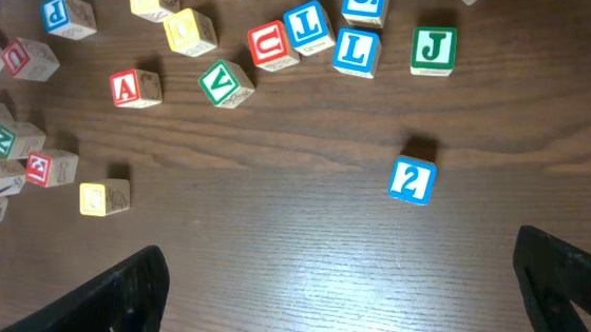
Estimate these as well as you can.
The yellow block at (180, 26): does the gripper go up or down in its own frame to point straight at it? Up
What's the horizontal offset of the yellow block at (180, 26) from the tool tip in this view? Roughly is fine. Left: 0.13 m
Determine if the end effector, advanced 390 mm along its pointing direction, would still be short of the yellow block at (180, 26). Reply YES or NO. NO
